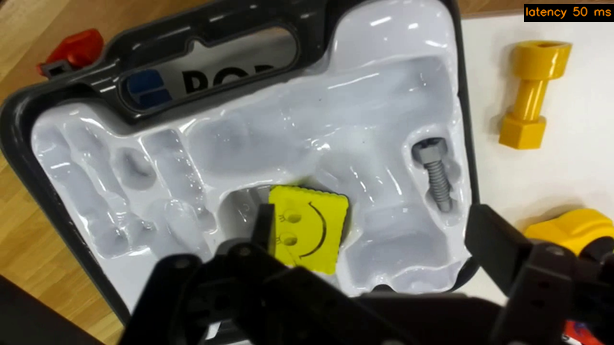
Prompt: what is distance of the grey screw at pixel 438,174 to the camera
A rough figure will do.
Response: 0.22m

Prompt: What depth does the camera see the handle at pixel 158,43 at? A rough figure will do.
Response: 0.19m

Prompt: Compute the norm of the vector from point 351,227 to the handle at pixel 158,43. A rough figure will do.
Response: 0.16m

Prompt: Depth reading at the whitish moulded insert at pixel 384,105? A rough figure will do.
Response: 0.22m

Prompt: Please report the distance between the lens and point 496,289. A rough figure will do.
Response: 0.33m

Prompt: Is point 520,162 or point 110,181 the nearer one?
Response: point 110,181

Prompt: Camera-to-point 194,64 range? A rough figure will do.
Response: 0.23m

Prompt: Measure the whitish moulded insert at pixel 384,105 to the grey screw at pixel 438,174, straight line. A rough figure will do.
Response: 0.05m

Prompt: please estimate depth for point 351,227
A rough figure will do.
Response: 0.24m

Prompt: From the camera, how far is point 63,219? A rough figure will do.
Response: 0.23m

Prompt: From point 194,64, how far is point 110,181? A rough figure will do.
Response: 0.09m

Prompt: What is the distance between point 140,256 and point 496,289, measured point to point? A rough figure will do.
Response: 0.31m

